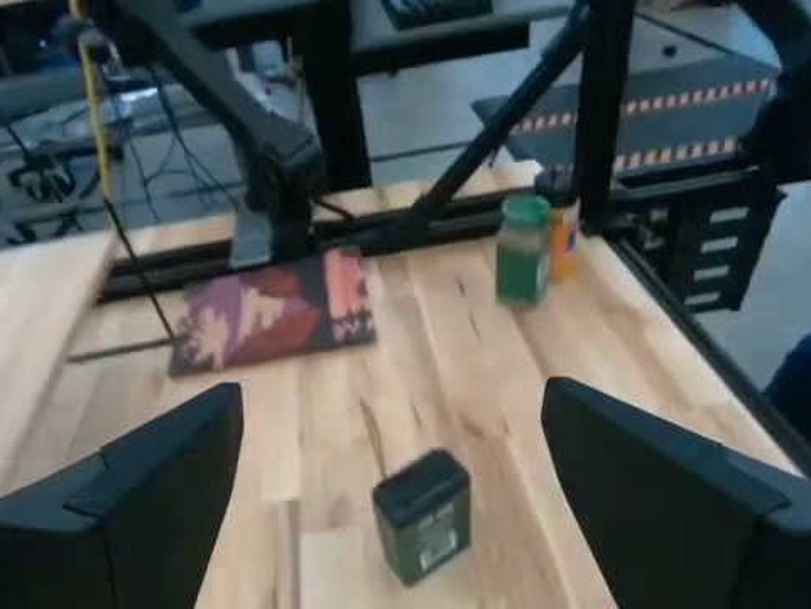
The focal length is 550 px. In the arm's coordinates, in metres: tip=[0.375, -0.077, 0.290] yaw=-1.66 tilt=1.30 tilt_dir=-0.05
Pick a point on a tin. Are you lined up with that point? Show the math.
Tin: at (421, 515)
Where the gripper would land if lowered vertically: below the picture
Gap right in the picture ≈ -0.001 m
Gap up in the picture ≈ 0.113 m
Picture right, in the arm's axes = (cos(yaw), sin(yaw)) = (cos(-1.66), sin(-1.66)) = (-0.089, -0.996)
Picture up, in the arm's axes = (-sin(yaw), cos(yaw)) = (0.996, -0.089)
Move = gap right × picture right + gap up × picture up = -0.001 × (-0.089, -0.996) + 0.113 × (0.996, -0.089) = (0.113, -0.009) m
Target = tip + move = (0.375, -0.077) + (0.113, -0.009) = (0.488, -0.086) m
Distance to move = √(0.113² + (-0.009)²) = 0.113 m
Lined up (within 0.02 m)? 0.113 ≥ 0.02, so no
